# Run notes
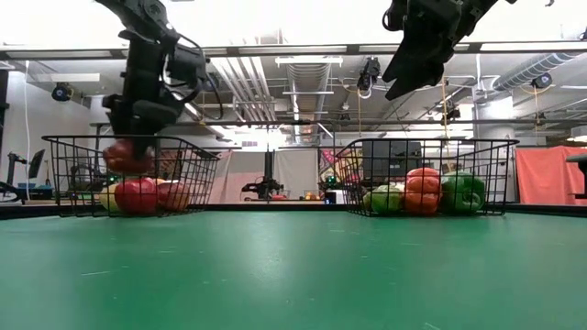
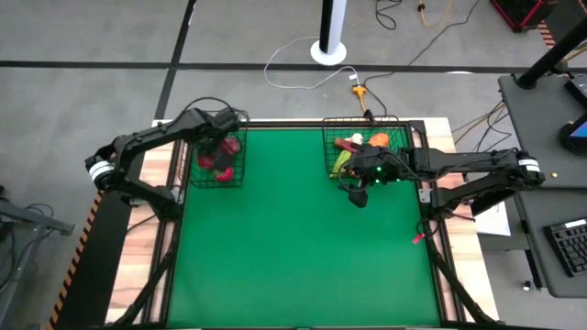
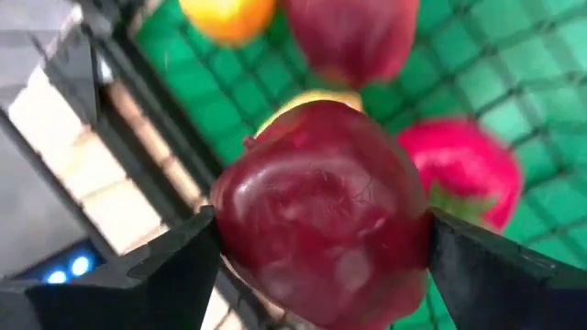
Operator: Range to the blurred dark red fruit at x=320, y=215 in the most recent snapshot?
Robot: around 3.2 in
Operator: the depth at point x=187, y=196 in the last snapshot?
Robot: around 10.2 in
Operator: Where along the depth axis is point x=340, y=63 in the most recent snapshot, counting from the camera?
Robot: around 5.6 in
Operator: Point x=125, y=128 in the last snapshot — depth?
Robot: around 9.9 in
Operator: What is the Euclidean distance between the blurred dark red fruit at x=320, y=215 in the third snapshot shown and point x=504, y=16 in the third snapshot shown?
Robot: around 6.6 in
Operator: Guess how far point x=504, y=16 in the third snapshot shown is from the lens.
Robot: around 6.4 in
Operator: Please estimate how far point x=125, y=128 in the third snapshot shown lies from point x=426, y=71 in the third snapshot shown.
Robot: around 9.3 in
